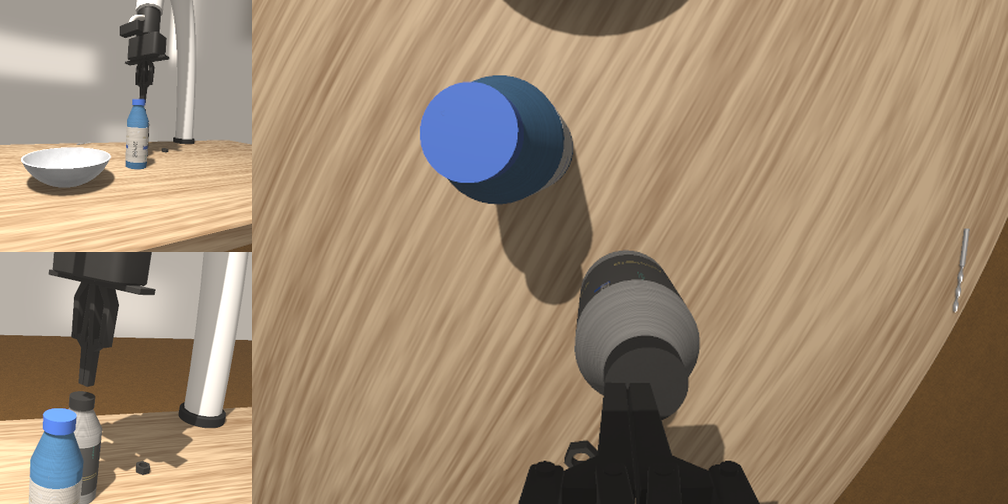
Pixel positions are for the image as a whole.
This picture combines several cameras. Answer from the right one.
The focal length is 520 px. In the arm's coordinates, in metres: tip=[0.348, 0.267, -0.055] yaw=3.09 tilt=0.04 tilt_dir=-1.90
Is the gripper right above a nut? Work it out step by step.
Nut: pixel (578, 448)
Spot straight below the gripper: (624, 377)
Gap right in the picture ≈ -0.018 m
Gap up in the picture ≈ -0.104 m
Picture right, in the arm's axes = (cos(yaw), sin(yaw)) = (cos(3.09), sin(3.09)) = (-0.999, 0.052)
Picture up, in the arm's axes = (-sin(yaw), cos(yaw)) = (-0.052, -0.999)
Move = gap right × picture right + gap up × picture up = -0.018 × (-0.999, 0.052) + (-0.104) × (-0.052, -0.999) = (0.023, 0.103) m
Target = tip + move = (0.348, 0.267) + (0.023, 0.103) = (0.371, 0.370) m
Distance to move = √(0.023² + 0.103²) = 0.106 m
Lined up (within 0.02 m)? 0.106 ≥ 0.02, so no
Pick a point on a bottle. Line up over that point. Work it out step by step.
Bottle: pixel (635, 329)
Spot straight below the gripper: (624, 377)
Gap right in the picture ≈ 0.005 m
Gap up in the picture ≈ 0.011 m
Picture right, in the arm's axes = (cos(yaw), sin(yaw)) = (cos(3.09), sin(3.09)) = (-0.999, 0.052)
Picture up, in the arm's axes = (-sin(yaw), cos(yaw)) = (-0.052, -0.999)
Move = gap right × picture right + gap up × picture up = 0.005 × (-0.999, 0.052) + 0.011 × (-0.052, -0.999) = (-0.006, -0.011) m
Target = tip + move = (0.348, 0.267) + (-0.006, -0.011) = (0.342, 0.256) m
Distance to move = √((-0.006)² + (-0.011)²) = 0.013 m
Lined up to begin with (within 0.02 m)? 0.013 < 0.02, so yes
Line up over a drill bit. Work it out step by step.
Drill bit: pixel (961, 267)
Spot straight below the gripper: (624, 377)
Gap right in the picture ≈ 0.249 m
Gap up in the picture ≈ 0.010 m
Picture right, in the arm's axes = (cos(yaw), sin(yaw)) = (cos(3.09), sin(3.09)) = (-0.999, 0.052)
Picture up, in the arm's axes = (-sin(yaw), cos(yaw)) = (-0.052, -0.999)
Move = gap right × picture right + gap up × picture up = 0.249 × (-0.999, 0.052) + 0.010 × (-0.052, -0.999) = (-0.249, 0.003) m
Target = tip + move = (0.348, 0.267) + (-0.249, 0.003) = (0.099, 0.270) m
Distance to move = √((-0.249)² + 0.003²) = 0.249 m
Lined up to begin with (within 0.02 m)? 0.249 ≥ 0.02, so no
